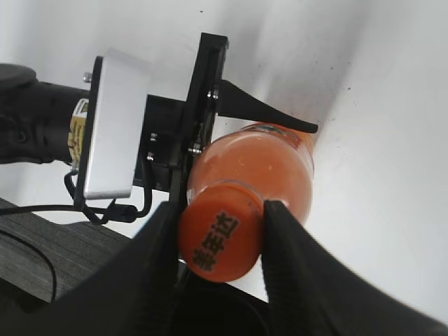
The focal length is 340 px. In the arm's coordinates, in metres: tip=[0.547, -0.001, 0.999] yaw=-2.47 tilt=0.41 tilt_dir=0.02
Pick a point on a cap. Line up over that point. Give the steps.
Cap: pixel (220, 237)
Where the gripper would land: (222, 227)
Offset right in the picture ≈ 0.005 m
Offset up in the picture ≈ 0.003 m
Picture right, in the arm's axes = (cos(yaw), sin(yaw)) = (cos(-2.47), sin(-2.47)) = (-0.783, -0.622)
Picture up, in the arm's axes = (-sin(yaw), cos(yaw)) = (0.622, -0.783)
Move = offset right × picture right + offset up × picture up = 0.005 × (-0.783, -0.622) + 0.003 × (0.622, -0.783) = (-0.002, -0.005) m
Goal = tip + move = (0.547, -0.001) + (-0.002, -0.005) = (0.545, -0.006) m
Length of the move = √((-0.002)² + (-0.005)²) = 0.005 m
Lined up before the move (within 0.02 m)? 0.005 < 0.02, so yes
